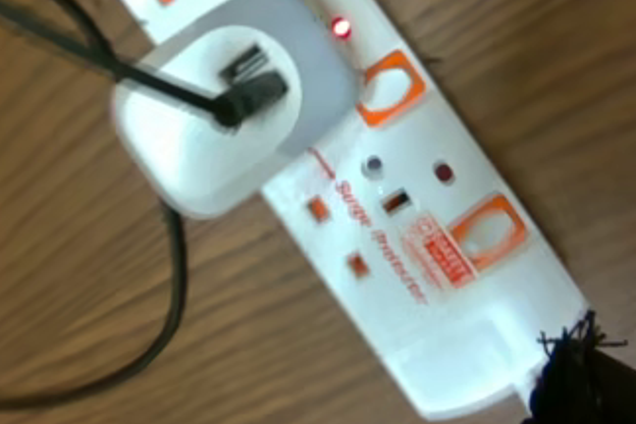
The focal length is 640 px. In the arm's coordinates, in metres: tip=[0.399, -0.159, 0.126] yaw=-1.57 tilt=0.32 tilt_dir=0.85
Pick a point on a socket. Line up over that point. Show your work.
Socket: pixel (411, 248)
Where the gripper would land: (324, 170)
Gap right in the picture ≈ 0.028 m
Gap up in the picture ≈ -0.023 m
Picture right, in the arm's axes = (cos(yaw), sin(yaw)) = (cos(-1.57), sin(-1.57)) = (0.001, -1.000)
Picture up, in the arm's axes = (-sin(yaw), cos(yaw)) = (1.000, 0.001)
Move = gap right × picture right + gap up × picture up = 0.028 × (0.001, -1.000) + (-0.023) × (1.000, 0.001) = (-0.023, -0.028) m
Target = tip + move = (0.399, -0.159) + (-0.023, -0.028) = (0.376, -0.187) m
Length of the move = √((-0.023)² + (-0.028)²) = 0.036 m
Lined up before moving (within 0.02 m)? 0.036 ≥ 0.02, so no
